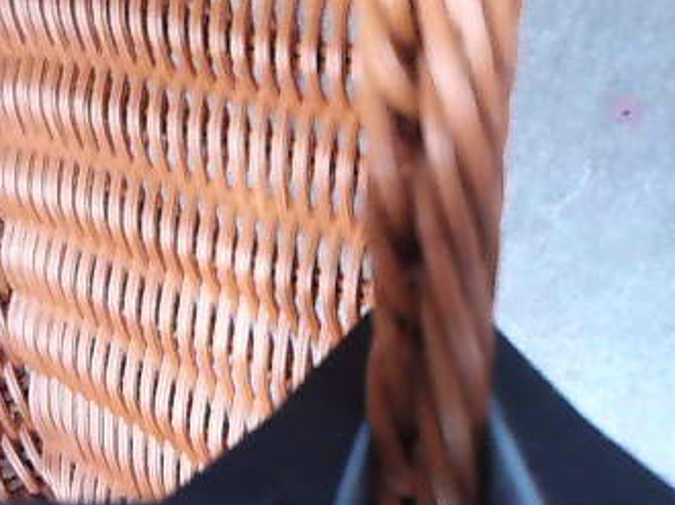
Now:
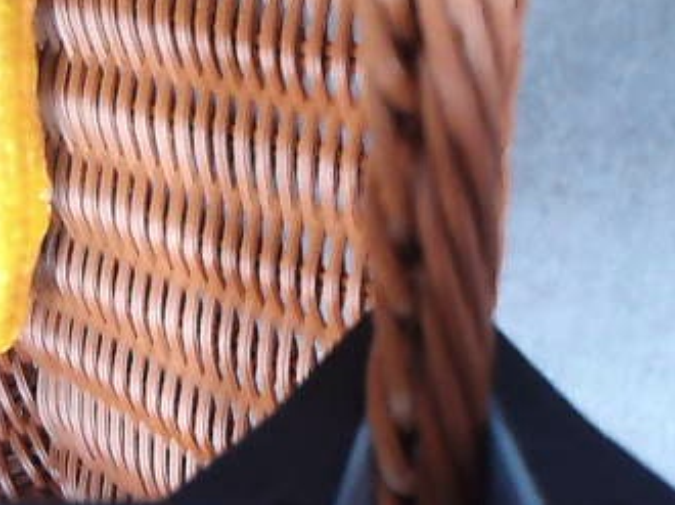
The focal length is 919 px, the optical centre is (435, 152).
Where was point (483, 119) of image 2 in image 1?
moved
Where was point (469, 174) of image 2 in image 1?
moved
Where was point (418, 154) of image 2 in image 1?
moved
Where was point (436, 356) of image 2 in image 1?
moved
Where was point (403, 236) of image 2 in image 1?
moved
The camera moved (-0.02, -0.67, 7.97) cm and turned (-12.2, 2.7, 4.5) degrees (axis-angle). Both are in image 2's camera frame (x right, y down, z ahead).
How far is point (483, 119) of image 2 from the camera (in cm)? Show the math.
Match in image 1: it moved, so can't triangulate
Depth ≈ 9.0 cm
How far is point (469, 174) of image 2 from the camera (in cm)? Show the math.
Match in image 1: it moved, so can't triangulate
Depth ≈ 9.1 cm
